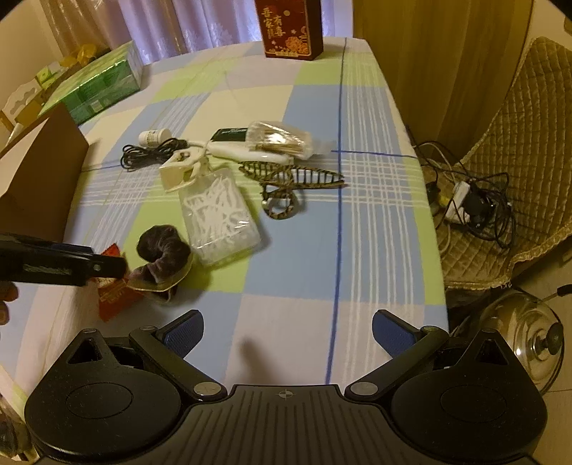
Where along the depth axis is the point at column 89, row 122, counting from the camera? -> About 44.4 centimetres.
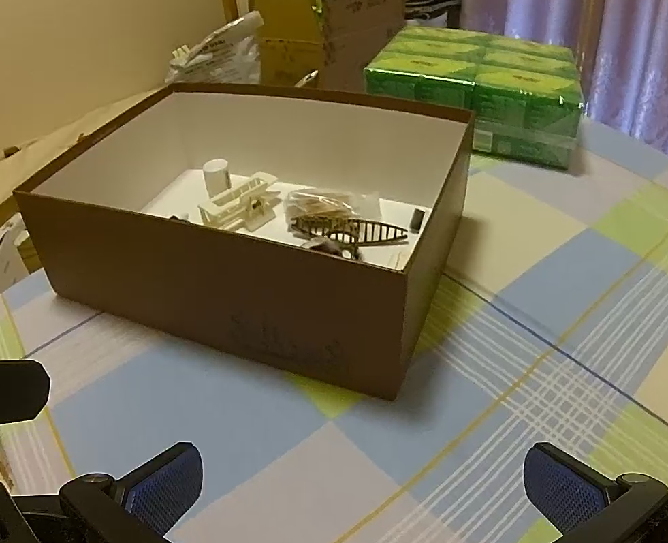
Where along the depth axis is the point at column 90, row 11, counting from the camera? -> About 139.0 centimetres.
